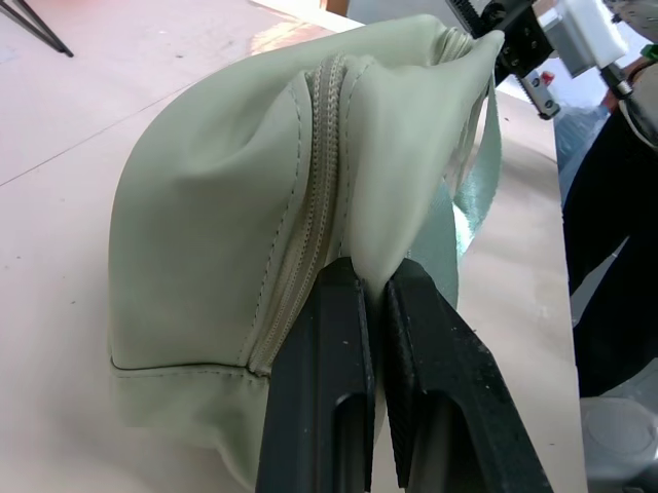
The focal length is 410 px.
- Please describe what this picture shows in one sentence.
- A black gripper holds a pale green, smooth-surfaced bag with a zipper over a light-coloured surface, while other robotic equipment and a person's dark-clothed legs are partly visible on the right.
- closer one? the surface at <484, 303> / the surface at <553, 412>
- the surface at <553, 412>
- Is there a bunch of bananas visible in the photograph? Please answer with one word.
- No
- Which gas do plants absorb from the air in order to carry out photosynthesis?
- Plants absorb carbon dioxide for photosynthesis.
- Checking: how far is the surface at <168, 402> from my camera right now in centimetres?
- about 12.7 centimetres
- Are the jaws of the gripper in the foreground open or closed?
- The gripper is closed, pinching the item between its jaws.
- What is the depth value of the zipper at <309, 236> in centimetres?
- about 9.9 centimetres
